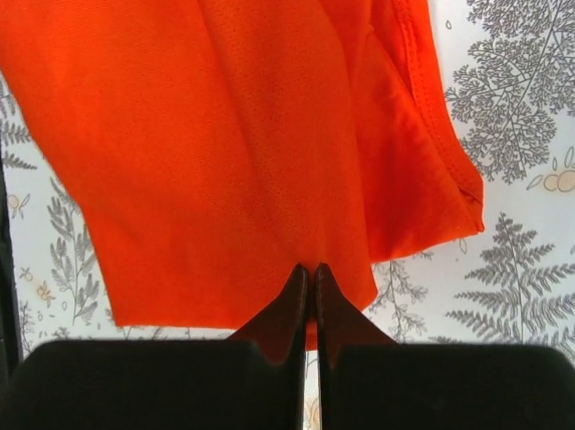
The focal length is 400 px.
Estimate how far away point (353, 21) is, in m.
0.178
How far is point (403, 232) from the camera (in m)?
0.203
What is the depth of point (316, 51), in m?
0.144
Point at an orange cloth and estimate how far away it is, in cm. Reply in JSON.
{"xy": [201, 182], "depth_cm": 17.3}
